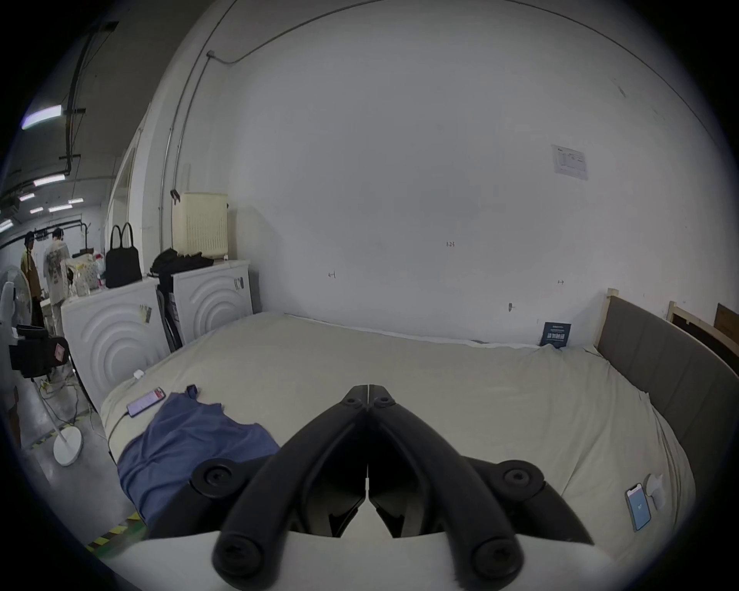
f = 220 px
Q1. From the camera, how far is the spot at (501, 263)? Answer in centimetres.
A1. 94.4 centimetres

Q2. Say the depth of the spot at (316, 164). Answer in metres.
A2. 1.149 metres

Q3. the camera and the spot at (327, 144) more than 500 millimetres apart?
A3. Yes

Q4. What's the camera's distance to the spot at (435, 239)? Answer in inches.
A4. 40.6 inches

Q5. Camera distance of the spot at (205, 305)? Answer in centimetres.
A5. 104.5 centimetres

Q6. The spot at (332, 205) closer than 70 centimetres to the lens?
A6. No

